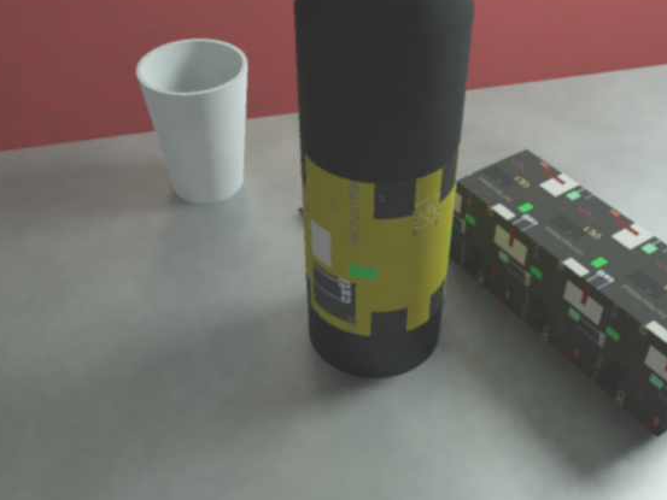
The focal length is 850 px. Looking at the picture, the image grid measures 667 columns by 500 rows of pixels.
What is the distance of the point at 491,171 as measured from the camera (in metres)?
0.580

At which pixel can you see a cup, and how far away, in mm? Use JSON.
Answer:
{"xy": [198, 118], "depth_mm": 605}

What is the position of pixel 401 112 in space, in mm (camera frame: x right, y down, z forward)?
(32, -66, 404)

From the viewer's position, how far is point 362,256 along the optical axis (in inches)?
18.36

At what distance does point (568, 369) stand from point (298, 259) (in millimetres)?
204

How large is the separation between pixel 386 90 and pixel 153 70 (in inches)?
11.72

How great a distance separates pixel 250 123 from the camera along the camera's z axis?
752 mm

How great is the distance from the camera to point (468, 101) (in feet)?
2.540

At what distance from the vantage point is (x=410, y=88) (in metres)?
0.396

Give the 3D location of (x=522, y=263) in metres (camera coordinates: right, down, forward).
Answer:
(0.122, 0.008, 0.545)

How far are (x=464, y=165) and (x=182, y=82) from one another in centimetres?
23.8

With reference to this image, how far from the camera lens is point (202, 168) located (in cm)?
64.1

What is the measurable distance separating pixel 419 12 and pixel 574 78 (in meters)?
0.468

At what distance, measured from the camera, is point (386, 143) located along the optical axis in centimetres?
41.5

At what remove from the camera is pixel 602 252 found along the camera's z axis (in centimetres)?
51.8

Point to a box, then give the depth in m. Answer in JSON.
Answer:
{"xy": [601, 289], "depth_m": 0.494}
